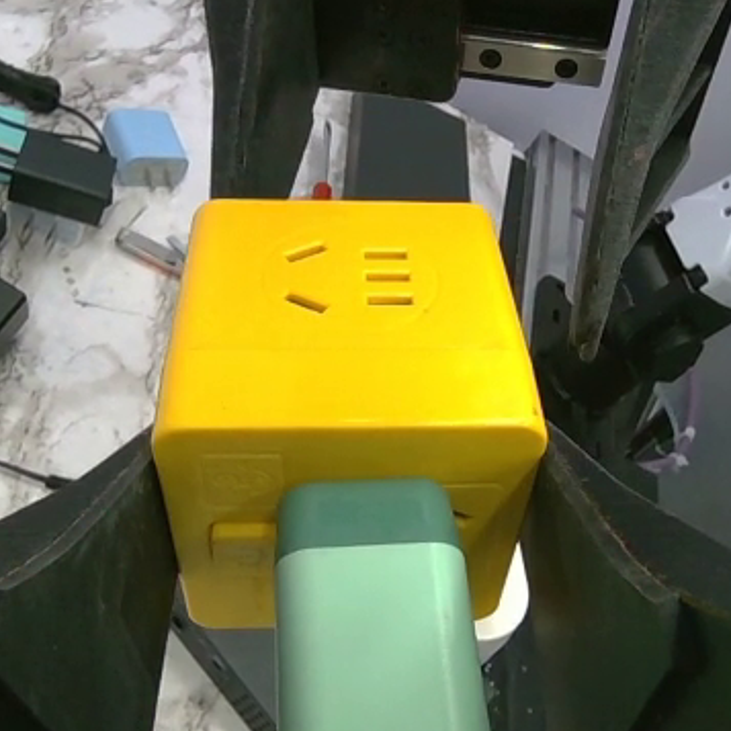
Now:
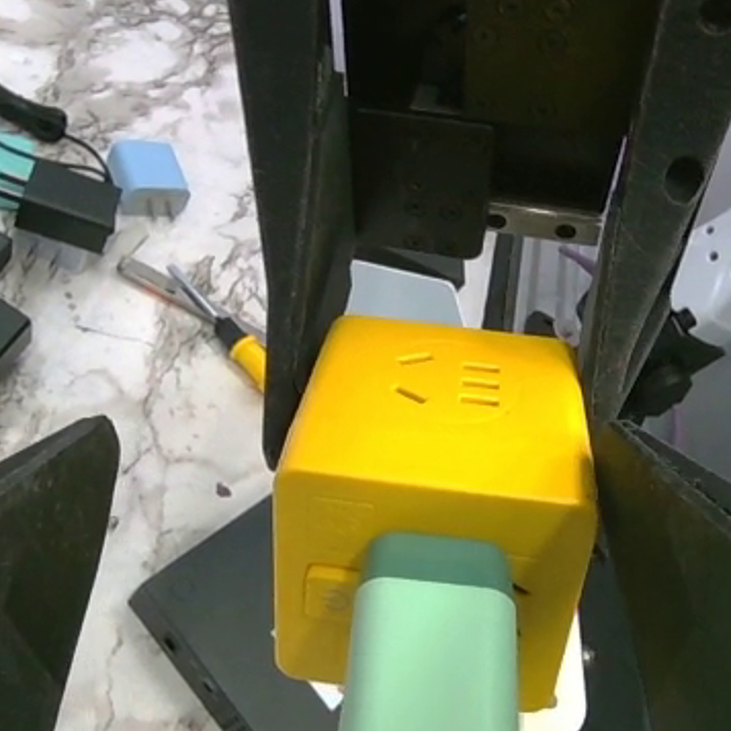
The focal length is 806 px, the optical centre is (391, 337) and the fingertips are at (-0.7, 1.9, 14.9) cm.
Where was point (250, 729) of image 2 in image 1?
[260, 706]
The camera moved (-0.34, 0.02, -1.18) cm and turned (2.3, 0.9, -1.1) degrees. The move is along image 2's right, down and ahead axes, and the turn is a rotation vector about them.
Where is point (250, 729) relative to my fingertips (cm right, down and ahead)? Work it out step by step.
Match in image 1: (260, 706)
Lens distortion: small, but there's too little parallax to triangulate reliably
Depth ≈ 34.9 cm
Right of the camera ≈ -6.2 cm
Down from the camera ≈ 17.2 cm
Offset = (right, down, depth) - fingertips = (-6.2, 17.2, 34.9) - (-0.7, 1.9, 14.9) = (-5.5, 15.3, 20.0) cm
Between the fingers? no
